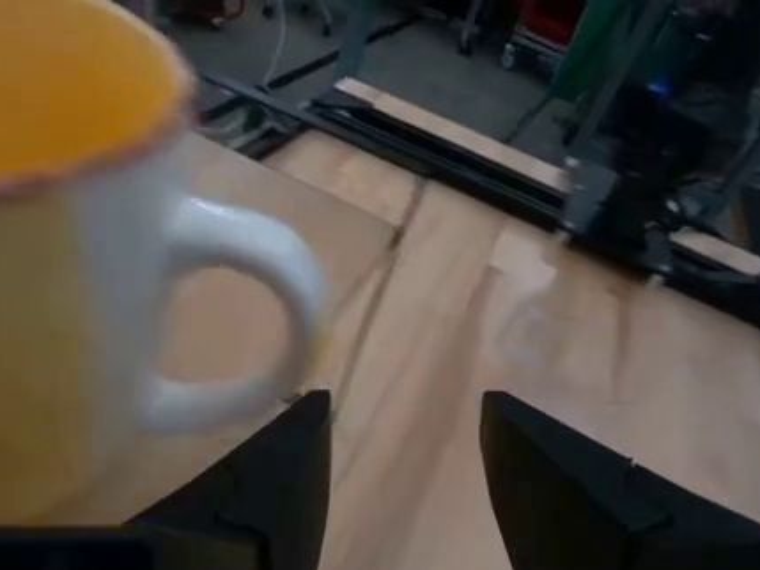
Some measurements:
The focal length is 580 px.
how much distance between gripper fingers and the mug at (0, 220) ~7.5 cm.
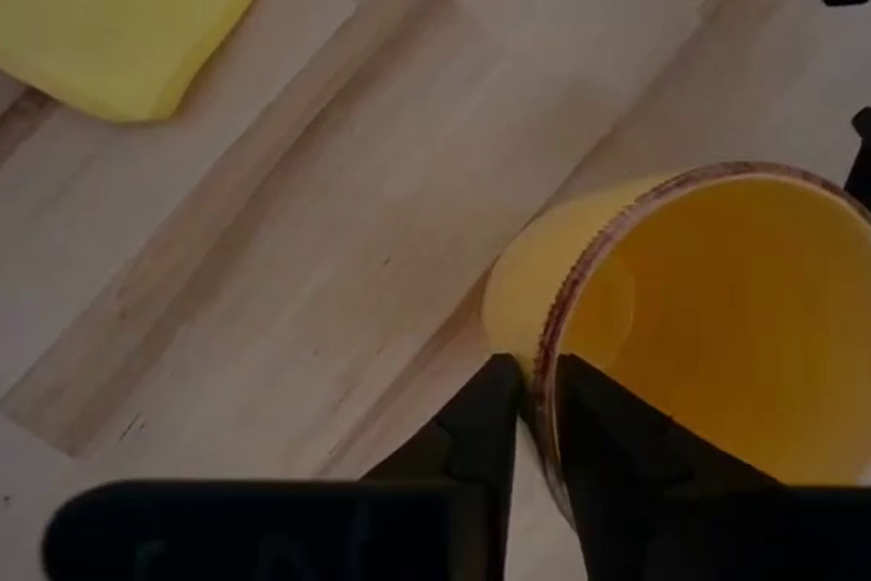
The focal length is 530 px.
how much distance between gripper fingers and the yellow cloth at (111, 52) ~15.2 cm.
